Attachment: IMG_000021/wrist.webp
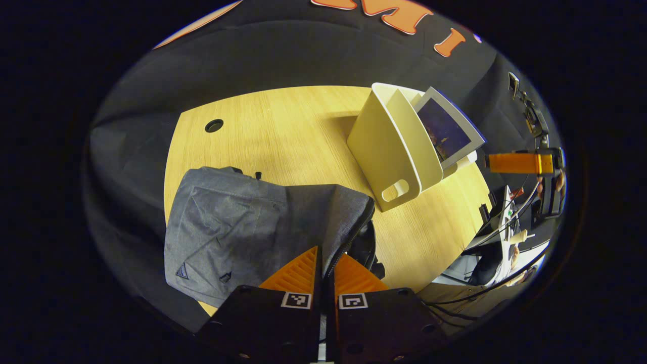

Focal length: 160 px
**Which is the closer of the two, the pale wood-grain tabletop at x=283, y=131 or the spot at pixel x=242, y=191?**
Between the pale wood-grain tabletop at x=283, y=131 and the spot at pixel x=242, y=191, the lens is nearest to the spot at pixel x=242, y=191.

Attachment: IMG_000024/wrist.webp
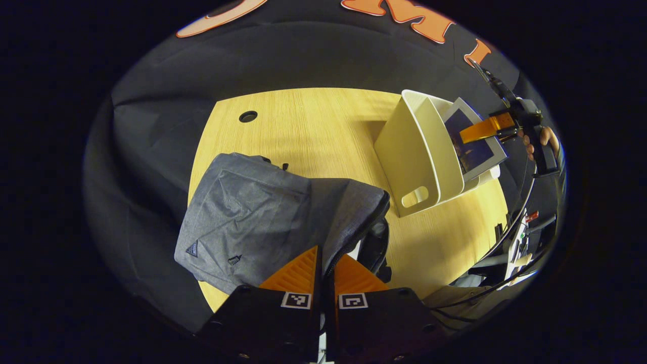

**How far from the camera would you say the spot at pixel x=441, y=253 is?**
From the viewpoint of this photo, the spot at pixel x=441, y=253 is 31.3 centimetres away.

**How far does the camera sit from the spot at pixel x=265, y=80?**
From the lens, the spot at pixel x=265, y=80 is about 38.7 centimetres away.

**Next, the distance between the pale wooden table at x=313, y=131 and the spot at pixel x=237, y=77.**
Straight-line distance, the pale wooden table at x=313, y=131 to the spot at pixel x=237, y=77: 32.5 centimetres.

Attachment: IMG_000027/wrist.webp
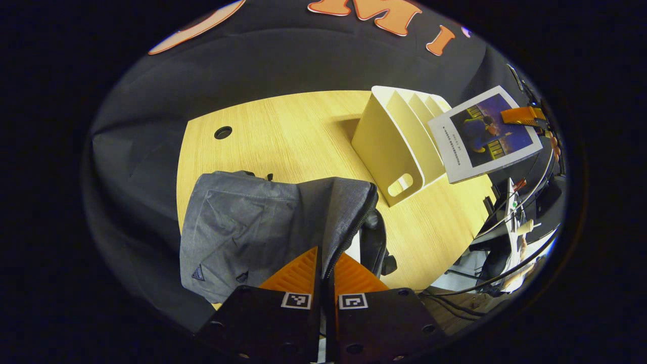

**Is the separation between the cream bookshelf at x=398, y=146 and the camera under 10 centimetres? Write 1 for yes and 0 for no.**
0

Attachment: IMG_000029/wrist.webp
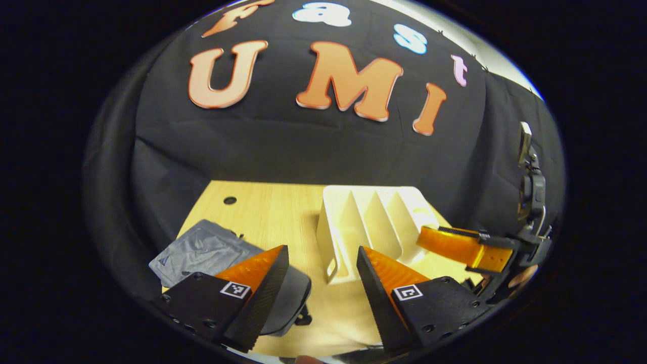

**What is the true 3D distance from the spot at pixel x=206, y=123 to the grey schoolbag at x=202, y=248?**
The distance from the spot at pixel x=206, y=123 to the grey schoolbag at x=202, y=248 is 47.0 centimetres.

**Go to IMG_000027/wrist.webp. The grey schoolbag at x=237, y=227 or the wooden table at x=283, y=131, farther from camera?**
As for the grey schoolbag at x=237, y=227 and the wooden table at x=283, y=131, the farther away is the wooden table.

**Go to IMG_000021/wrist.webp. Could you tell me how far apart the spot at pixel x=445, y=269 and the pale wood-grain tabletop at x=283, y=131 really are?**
The spot at pixel x=445, y=269 and the pale wood-grain tabletop at x=283, y=131 sit about 65.2 centimetres from each other.

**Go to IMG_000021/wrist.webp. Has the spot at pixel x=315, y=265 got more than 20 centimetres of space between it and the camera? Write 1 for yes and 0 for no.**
0

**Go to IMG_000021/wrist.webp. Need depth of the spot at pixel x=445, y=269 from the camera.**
The camera is separated from the spot at pixel x=445, y=269 by 32.3 centimetres.

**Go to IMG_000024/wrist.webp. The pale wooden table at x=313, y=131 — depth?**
The picture puts the pale wooden table at x=313, y=131 at a depth of 39.7 centimetres.

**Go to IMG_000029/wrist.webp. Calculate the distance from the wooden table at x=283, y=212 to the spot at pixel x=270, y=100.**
The wooden table at x=283, y=212 and the spot at pixel x=270, y=100 are 45.1 centimetres apart.

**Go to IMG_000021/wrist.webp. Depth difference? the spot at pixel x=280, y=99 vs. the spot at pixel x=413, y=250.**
The difference in camera distance, the spot at pixel x=280, y=99 minus the spot at pixel x=413, y=250, is 9.2 centimetres.

